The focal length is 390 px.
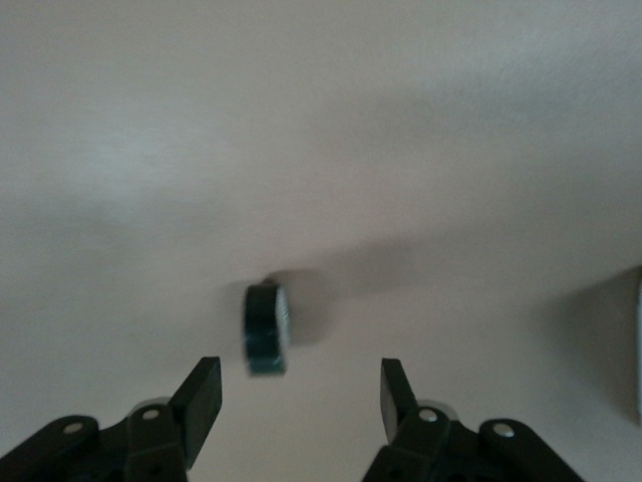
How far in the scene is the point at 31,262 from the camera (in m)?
0.237

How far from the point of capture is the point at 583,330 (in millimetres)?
249

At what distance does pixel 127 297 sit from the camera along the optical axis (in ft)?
0.797

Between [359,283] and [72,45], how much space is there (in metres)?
0.206

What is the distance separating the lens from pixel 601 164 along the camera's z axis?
0.729 ft

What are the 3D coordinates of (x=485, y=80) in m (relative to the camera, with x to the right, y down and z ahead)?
(0.088, -0.090, 0.211)

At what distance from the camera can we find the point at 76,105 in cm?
21.4

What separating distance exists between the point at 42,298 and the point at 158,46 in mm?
170

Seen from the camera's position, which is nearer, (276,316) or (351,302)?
(276,316)

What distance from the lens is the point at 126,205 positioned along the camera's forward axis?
22.8 centimetres

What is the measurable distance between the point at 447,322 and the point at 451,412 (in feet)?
0.222

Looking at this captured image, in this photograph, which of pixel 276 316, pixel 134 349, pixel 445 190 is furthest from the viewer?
pixel 134 349

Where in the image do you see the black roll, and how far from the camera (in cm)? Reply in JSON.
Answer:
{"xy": [266, 329], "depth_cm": 20.0}

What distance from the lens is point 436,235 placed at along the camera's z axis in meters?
0.233

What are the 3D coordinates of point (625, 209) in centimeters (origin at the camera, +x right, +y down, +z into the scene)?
(17.9, -2.1, 22.9)

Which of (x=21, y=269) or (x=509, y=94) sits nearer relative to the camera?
(x=509, y=94)

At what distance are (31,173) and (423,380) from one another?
0.272 metres

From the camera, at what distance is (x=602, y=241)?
0.234m
